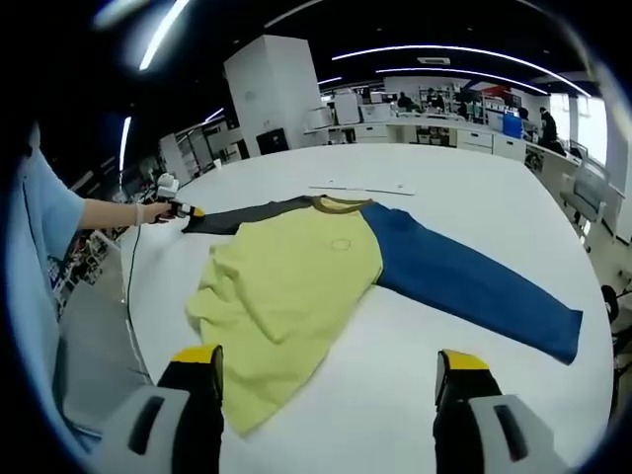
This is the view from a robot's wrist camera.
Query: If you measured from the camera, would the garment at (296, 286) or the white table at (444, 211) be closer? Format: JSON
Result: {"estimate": "garment"}
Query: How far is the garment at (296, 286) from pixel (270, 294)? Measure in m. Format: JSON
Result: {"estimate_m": 0.04}
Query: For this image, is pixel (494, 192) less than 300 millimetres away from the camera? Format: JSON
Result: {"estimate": false}
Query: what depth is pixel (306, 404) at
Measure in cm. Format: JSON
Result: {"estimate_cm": 15}
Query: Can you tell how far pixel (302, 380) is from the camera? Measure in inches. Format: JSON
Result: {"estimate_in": 7}
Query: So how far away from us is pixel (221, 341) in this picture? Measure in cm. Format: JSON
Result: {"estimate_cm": 21}
